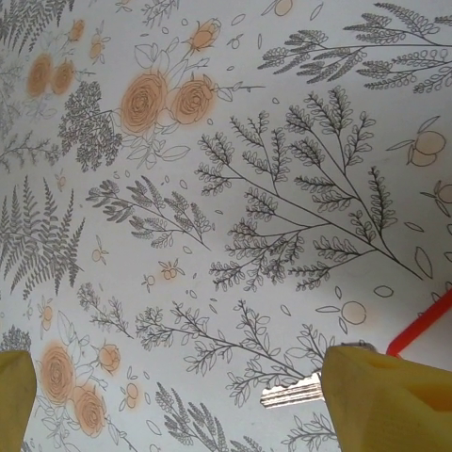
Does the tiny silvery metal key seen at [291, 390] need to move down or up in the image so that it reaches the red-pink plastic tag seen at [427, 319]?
up

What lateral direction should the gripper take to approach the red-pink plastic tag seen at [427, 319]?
right

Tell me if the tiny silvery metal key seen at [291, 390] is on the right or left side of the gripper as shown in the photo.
right

